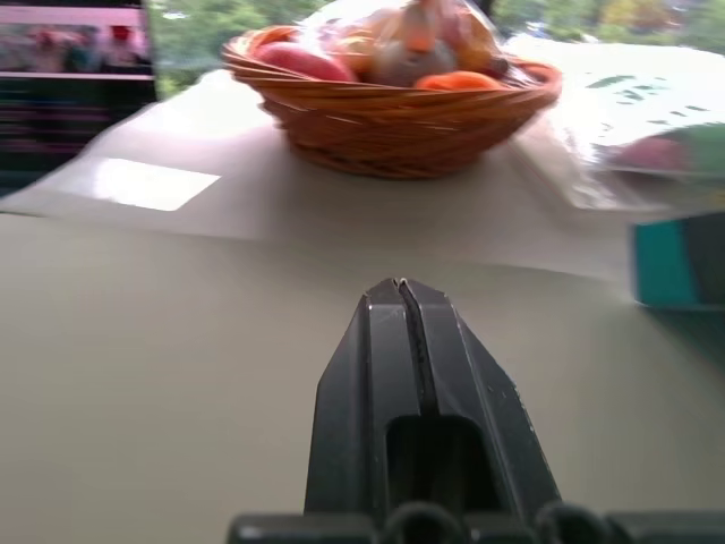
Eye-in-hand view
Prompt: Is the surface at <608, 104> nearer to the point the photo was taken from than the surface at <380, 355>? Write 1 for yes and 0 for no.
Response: 0

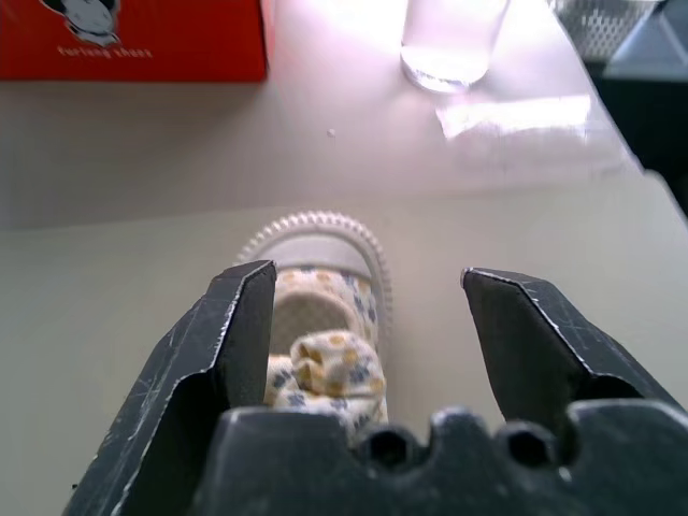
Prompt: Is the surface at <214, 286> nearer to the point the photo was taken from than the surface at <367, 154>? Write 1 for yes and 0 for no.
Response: 1

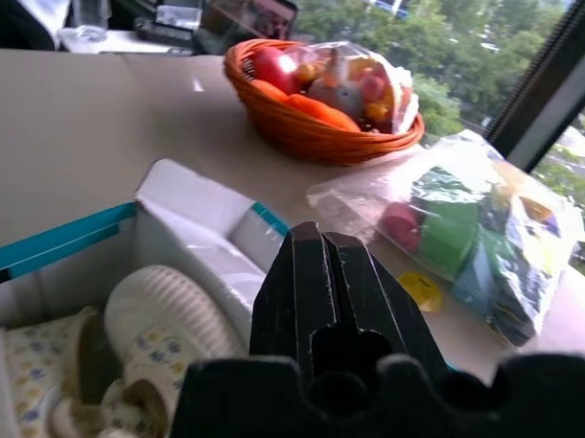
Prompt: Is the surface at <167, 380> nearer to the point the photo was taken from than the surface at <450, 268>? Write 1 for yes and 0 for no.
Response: 1

